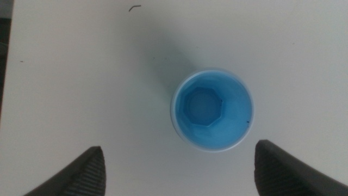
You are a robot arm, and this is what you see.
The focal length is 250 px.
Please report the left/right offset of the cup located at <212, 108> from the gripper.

Approximately 4.1 centimeters to the right.

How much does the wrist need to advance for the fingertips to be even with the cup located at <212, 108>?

The cup located at <212, 108>: 16.0 centimeters.

